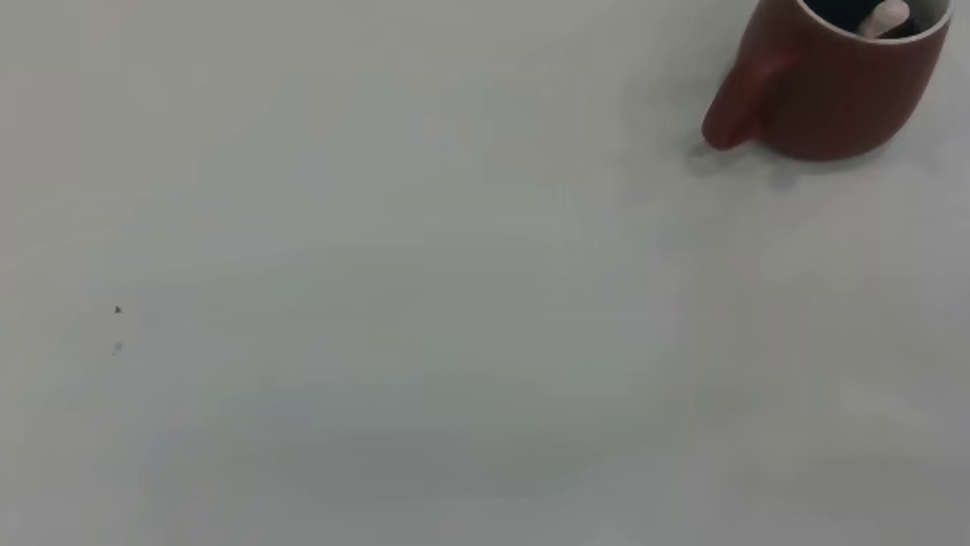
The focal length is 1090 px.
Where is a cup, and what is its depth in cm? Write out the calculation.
Location: (833, 64)
Opposite edges: (751, 19), (921, 96)
Span in pixels = sqrt((921 - 751)**2 + (96 - 19)**2) = 187 px
True span ~ 8.8 cm
Distance = focal length * true span / span in pixels = 1090 * 8.8 / 187 = 51.3 cm
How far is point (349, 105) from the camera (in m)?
0.588
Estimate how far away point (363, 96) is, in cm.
59.0
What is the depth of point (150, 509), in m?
0.486
